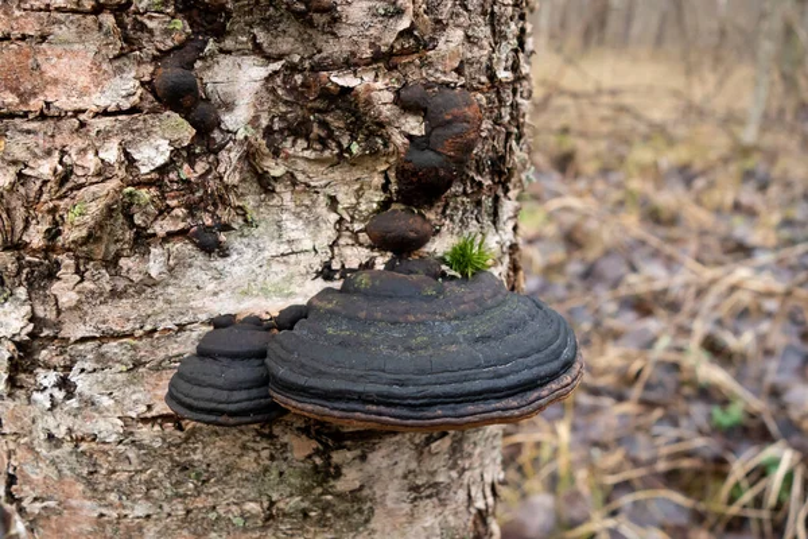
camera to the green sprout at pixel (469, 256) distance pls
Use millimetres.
651 mm

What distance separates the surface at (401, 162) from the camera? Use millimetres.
621 mm

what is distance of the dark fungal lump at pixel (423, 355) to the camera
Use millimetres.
545 mm

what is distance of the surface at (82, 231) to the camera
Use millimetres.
580 mm

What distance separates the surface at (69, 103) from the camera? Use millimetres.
569 mm

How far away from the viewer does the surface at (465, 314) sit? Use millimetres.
580 mm

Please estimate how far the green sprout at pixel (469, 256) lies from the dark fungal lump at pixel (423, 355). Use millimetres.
125 mm

